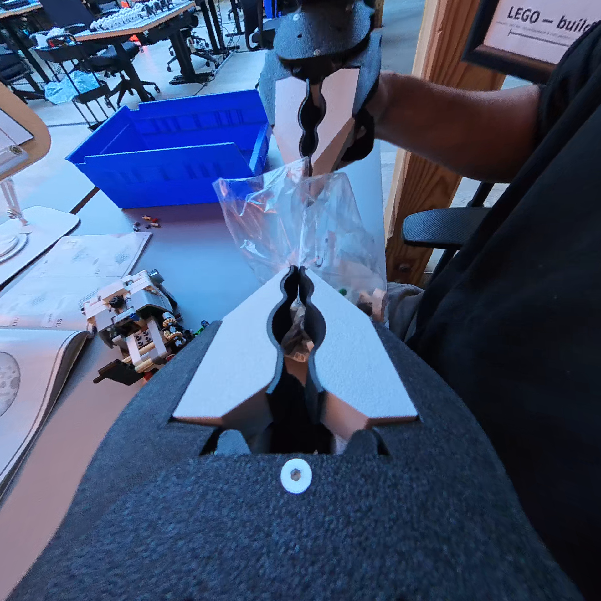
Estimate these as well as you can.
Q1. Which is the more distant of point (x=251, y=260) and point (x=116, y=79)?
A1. Point (x=116, y=79)

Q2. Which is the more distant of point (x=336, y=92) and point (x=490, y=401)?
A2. Point (x=490, y=401)

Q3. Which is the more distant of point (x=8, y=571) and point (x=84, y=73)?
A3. Point (x=84, y=73)

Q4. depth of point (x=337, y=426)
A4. 7.2 centimeters

